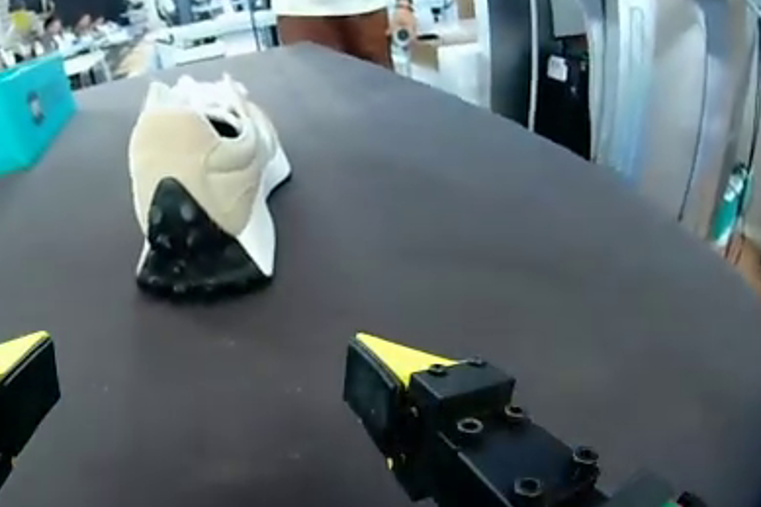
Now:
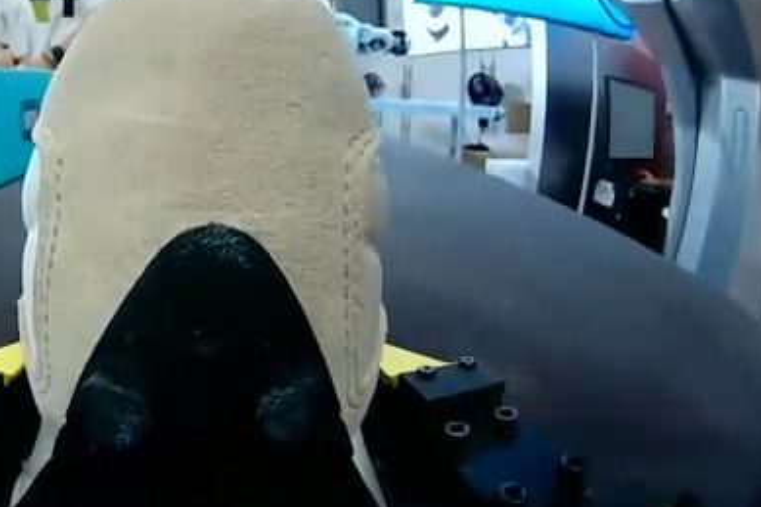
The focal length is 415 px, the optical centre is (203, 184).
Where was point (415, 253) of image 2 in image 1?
[334, 156]
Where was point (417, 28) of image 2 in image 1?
out of view
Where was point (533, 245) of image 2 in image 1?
[425, 139]
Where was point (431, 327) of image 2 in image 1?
[336, 201]
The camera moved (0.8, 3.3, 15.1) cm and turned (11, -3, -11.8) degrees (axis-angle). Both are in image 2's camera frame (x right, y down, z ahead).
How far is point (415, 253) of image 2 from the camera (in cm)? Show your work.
In image 1: (334, 156)
Lens distortion: too large to triangulate
Depth ~ 25.3 cm
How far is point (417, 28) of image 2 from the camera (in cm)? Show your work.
In image 1: out of view, so can't triangulate
Depth ~ 410.6 cm
